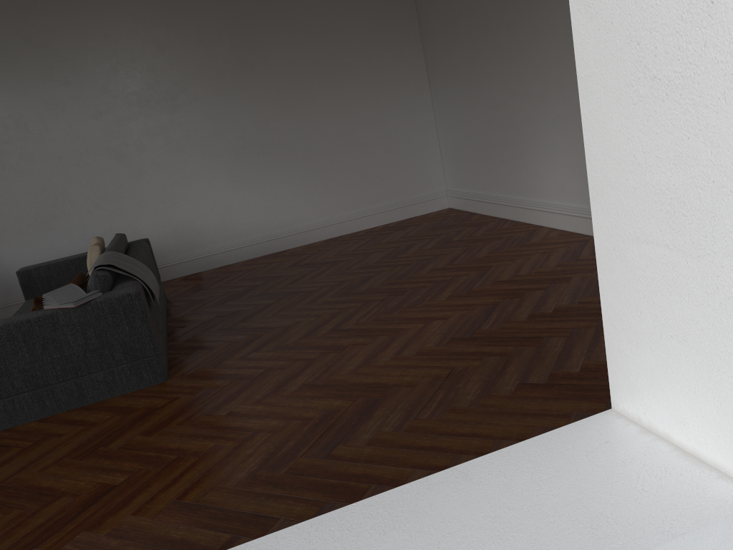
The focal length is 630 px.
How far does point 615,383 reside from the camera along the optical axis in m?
1.04

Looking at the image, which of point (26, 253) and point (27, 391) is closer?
point (27, 391)

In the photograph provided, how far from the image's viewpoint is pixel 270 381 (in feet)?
12.6

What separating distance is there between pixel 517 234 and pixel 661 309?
213 inches

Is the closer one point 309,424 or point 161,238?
point 309,424

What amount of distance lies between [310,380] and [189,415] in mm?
709

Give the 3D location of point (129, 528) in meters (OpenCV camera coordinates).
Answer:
(-0.98, 0.99, 2.61)

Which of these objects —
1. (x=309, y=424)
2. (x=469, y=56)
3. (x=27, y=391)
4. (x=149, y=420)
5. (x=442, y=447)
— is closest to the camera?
(x=442, y=447)

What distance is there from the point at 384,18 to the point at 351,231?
2.58 m

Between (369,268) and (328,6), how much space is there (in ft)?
11.2

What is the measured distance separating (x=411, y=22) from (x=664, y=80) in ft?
24.9

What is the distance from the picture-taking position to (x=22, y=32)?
6.56 meters

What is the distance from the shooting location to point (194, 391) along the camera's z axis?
393cm

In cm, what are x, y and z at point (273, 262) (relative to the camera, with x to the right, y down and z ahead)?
(-107, -30, 724)

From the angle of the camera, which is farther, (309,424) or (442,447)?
(309,424)

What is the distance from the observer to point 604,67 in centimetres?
87

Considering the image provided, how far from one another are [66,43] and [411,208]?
171 inches

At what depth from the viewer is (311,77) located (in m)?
7.52

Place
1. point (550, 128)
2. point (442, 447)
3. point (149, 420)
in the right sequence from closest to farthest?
point (442, 447) < point (149, 420) < point (550, 128)

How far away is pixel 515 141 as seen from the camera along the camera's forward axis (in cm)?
639

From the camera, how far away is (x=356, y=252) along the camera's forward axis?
6.85 metres

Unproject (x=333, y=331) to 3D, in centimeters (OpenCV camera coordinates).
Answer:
(-24, 30, 450)

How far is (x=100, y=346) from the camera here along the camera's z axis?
402 centimetres
